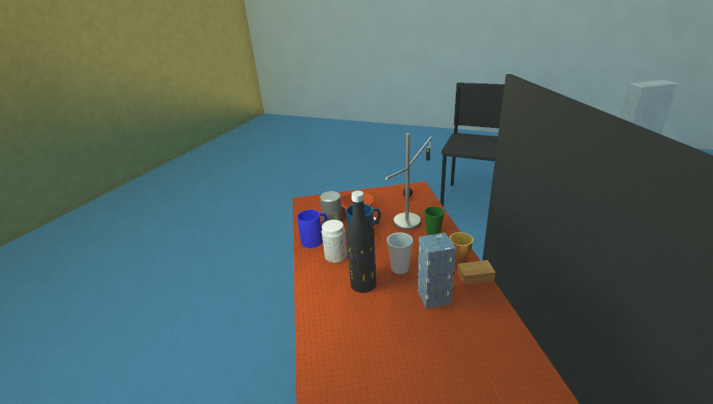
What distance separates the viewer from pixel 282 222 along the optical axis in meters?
2.939

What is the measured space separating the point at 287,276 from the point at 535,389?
1767 millimetres

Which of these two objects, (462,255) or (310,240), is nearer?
(462,255)

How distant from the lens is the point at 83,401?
1.736 meters

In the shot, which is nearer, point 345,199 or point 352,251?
point 352,251

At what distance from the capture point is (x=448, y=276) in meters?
0.997

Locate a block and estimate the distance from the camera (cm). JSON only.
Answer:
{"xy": [476, 273], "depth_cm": 109.9}

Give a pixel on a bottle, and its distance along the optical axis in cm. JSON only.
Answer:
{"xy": [361, 247], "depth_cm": 102.7}

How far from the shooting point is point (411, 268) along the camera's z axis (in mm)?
1188

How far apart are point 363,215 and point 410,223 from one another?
408 mm

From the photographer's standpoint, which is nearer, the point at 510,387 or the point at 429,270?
the point at 510,387

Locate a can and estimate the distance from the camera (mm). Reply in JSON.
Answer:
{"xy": [331, 205], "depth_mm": 1369}

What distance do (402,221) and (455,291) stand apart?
0.368m

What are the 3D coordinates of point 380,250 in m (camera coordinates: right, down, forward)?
(0.079, 0.158, 1.274)

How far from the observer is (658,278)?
938mm

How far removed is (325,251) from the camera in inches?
47.91

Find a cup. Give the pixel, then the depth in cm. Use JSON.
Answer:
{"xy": [399, 253], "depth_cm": 111.9}

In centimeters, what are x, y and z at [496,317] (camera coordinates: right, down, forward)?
(35.9, 29.7, 99.8)

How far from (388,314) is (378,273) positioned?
169 millimetres

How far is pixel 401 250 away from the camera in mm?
1111

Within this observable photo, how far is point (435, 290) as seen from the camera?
1.013m
